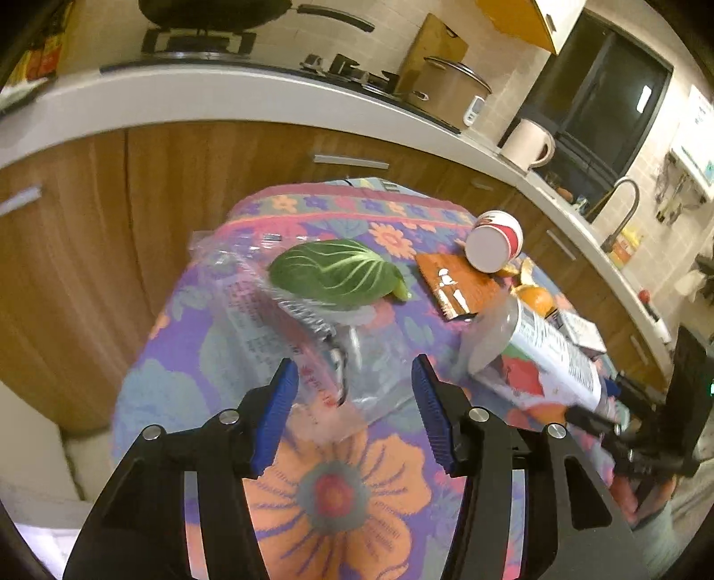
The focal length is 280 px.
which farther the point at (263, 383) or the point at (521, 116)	point at (521, 116)
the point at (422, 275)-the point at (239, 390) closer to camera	point at (239, 390)
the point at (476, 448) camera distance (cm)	7
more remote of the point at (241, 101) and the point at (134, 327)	point at (134, 327)
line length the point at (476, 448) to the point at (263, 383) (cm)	12
